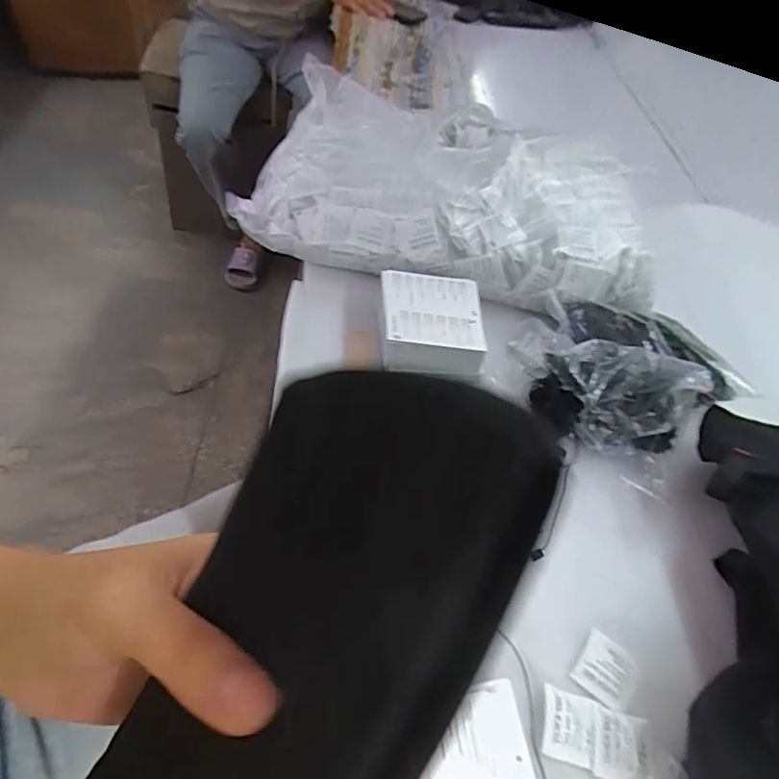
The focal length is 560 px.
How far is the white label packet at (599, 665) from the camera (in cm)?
37.3
